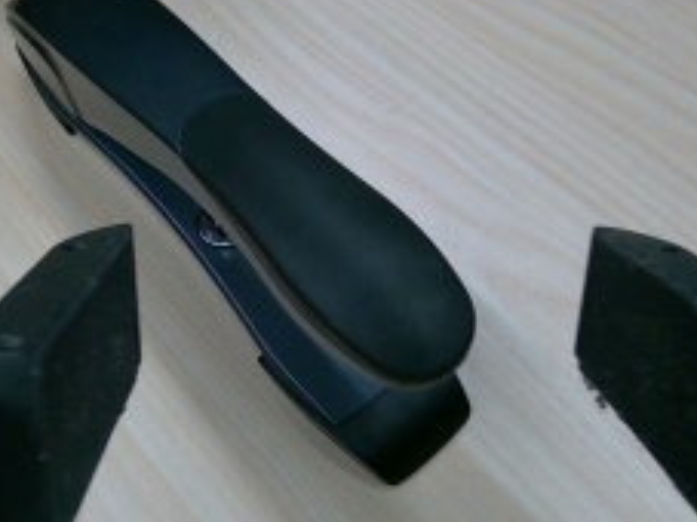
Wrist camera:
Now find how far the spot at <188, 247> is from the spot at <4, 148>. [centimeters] 10.4 centimeters.
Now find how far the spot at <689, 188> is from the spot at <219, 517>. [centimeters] 21.5 centimeters.
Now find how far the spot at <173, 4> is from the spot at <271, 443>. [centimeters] 20.8 centimeters.
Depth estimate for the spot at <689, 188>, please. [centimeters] 27.1 centimeters.
